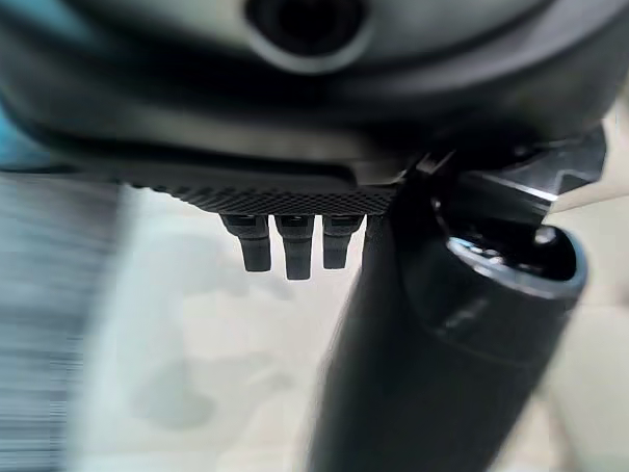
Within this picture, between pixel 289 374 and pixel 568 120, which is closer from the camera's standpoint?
pixel 568 120

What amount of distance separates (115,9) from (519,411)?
0.380 ft

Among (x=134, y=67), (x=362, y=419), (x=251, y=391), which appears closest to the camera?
(x=134, y=67)

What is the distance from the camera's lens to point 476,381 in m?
0.071

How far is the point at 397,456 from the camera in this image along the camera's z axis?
8.5cm

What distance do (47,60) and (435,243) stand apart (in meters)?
0.075

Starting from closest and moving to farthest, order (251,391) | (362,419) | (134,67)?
1. (134,67)
2. (362,419)
3. (251,391)

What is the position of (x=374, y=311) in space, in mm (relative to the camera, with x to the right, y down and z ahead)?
(16, 20, 82)

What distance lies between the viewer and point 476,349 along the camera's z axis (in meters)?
0.068

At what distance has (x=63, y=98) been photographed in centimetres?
5.8

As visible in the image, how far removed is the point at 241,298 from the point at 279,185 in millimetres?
216

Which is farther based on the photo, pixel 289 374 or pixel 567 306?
pixel 289 374

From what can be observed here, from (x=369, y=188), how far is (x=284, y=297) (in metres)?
0.222

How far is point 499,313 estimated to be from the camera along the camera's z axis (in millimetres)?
63

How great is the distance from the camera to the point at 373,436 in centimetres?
8.5

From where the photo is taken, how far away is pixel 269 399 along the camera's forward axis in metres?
0.243

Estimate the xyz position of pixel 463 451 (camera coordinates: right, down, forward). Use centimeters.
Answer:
(4.0, 5.8, 8.0)

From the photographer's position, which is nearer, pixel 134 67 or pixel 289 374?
pixel 134 67

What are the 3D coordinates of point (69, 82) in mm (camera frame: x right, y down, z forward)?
(-41, -26, 56)

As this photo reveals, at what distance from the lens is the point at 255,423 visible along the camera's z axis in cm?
23.3

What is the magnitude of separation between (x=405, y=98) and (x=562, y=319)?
0.189 feet

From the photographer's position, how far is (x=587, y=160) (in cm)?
6.8
